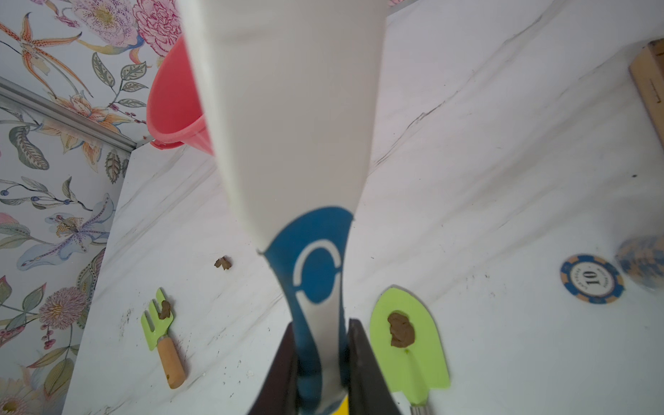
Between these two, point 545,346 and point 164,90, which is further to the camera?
point 164,90

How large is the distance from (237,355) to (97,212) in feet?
2.073

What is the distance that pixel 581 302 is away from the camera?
234 millimetres

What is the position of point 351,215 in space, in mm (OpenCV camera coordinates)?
(5, 2, 62)

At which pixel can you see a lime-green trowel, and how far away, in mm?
(427,352), 267 mm

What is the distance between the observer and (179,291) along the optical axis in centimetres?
45.6

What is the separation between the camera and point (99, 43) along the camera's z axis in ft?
1.543

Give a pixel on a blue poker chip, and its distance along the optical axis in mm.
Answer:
[591,278], 235 mm

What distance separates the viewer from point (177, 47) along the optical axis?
35.5 centimetres

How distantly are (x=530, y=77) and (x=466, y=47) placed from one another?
0.096 meters

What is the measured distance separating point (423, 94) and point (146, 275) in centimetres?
63.6

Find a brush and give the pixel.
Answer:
(294, 123)

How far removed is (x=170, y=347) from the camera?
40.6cm

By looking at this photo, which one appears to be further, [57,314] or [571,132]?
[57,314]

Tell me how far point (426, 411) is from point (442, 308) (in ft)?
0.307

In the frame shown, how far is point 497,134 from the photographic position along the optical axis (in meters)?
0.302

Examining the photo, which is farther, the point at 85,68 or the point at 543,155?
the point at 85,68

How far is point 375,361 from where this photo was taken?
7.5 cm

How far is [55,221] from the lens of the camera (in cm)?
57.3

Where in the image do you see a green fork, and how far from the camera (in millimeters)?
(156, 322), 448 millimeters

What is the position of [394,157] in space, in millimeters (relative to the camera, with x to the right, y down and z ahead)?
(90, -69, 349)
